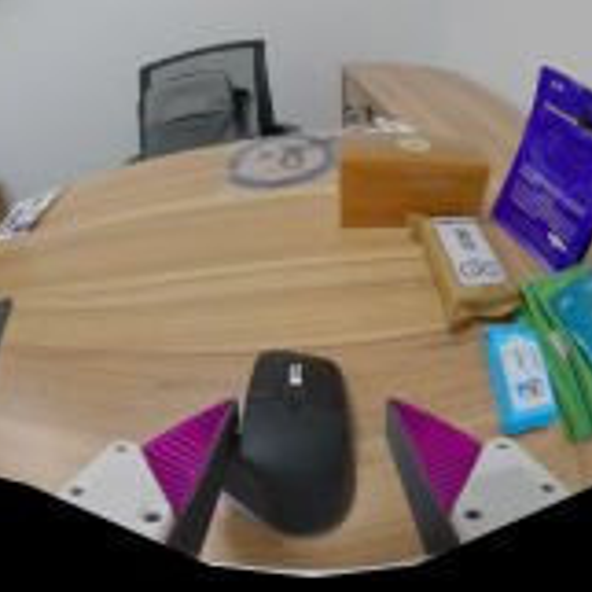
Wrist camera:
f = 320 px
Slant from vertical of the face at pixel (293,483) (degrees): 49°
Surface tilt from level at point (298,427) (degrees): 13°
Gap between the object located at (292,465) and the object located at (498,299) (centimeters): 9.3 cm
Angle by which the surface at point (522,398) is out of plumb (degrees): 87°
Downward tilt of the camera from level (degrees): 50°
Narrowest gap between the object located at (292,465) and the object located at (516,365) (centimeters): 10.4 cm
